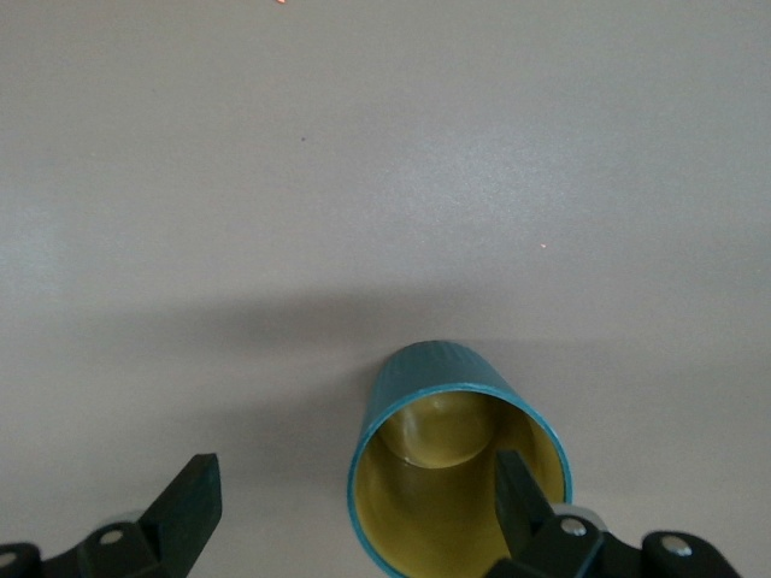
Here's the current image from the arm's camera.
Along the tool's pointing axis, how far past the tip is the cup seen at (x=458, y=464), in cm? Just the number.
9.3
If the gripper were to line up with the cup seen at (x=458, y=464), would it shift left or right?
right
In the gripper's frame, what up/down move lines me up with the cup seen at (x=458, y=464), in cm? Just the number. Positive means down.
4.9
